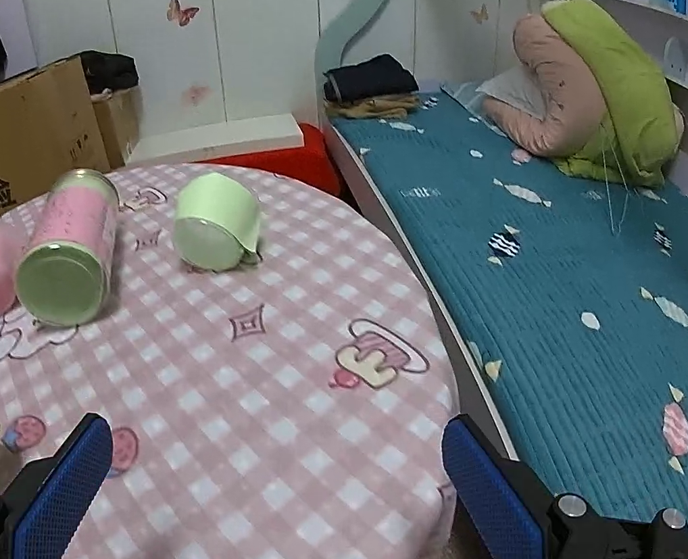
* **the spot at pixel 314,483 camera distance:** 17 centimeters
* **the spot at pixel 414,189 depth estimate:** 99 centimeters
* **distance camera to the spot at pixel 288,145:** 136 centimeters
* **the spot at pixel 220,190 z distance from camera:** 27 centimeters
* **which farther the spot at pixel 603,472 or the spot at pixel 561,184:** the spot at pixel 561,184
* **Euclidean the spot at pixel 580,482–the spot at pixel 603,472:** 4 centimeters
